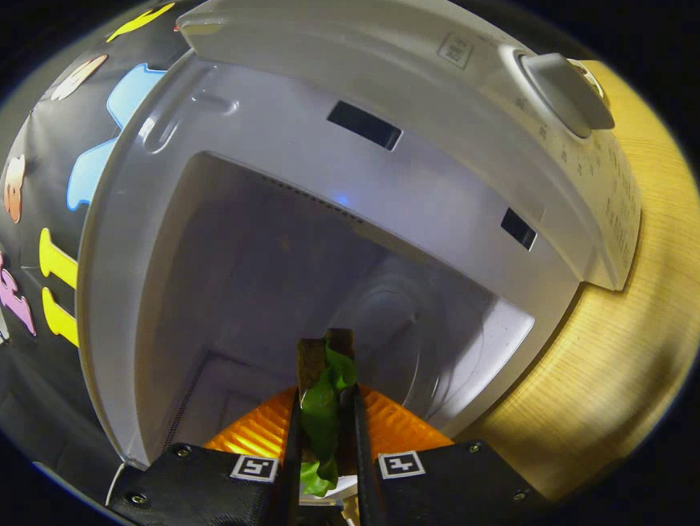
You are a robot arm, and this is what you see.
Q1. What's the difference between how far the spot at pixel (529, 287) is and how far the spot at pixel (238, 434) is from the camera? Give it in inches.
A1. 0.9 in

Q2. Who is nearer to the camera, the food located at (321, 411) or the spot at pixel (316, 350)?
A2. the food located at (321, 411)

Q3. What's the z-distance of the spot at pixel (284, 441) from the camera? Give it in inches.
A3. 2.9 in

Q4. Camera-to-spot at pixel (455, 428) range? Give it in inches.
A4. 5.1 in

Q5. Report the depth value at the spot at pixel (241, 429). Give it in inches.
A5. 3.0 in

